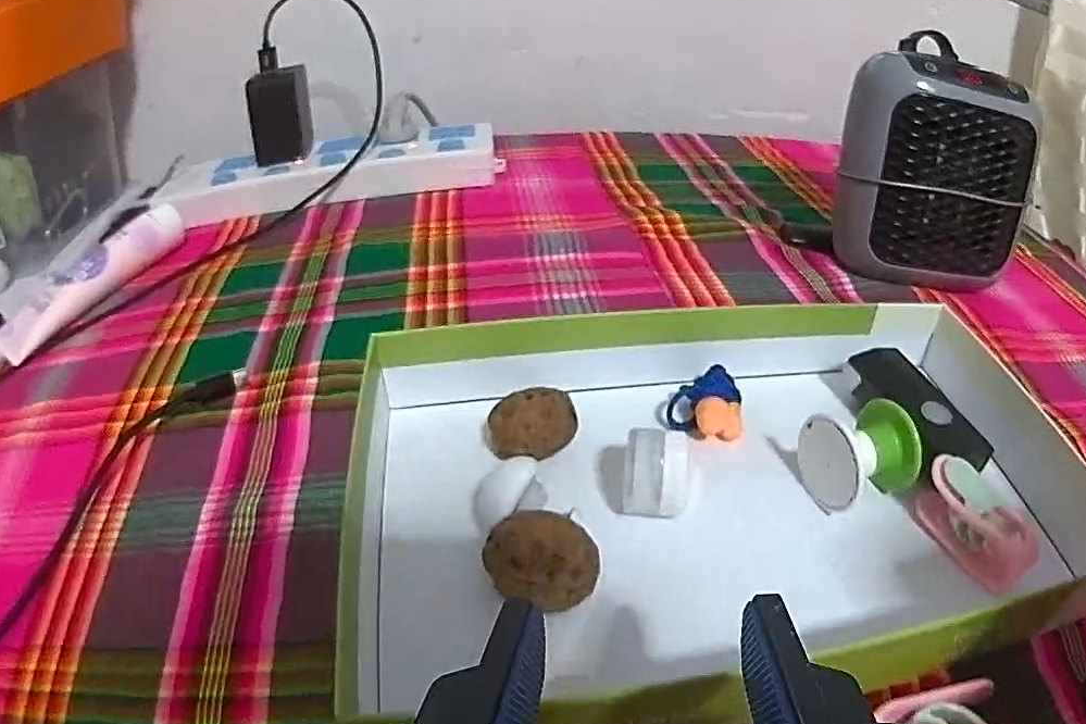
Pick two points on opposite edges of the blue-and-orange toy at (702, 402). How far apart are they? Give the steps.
True size ~ 2.7 cm
Endpoints: (668, 402), (740, 402)
Apparent size = 740 - 668 = 72 px
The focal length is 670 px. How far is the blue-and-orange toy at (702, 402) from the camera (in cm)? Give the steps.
Distance = focal length * true size / apparent size = 670 * 2.7 / 72 = 25.1 cm
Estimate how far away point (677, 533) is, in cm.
21.2
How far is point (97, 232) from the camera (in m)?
0.373
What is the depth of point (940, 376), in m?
0.278
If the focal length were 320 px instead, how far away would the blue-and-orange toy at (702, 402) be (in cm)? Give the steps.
Distance = focal length * true size / apparent size = 320 * 2.7 / 72 = 12.0 cm
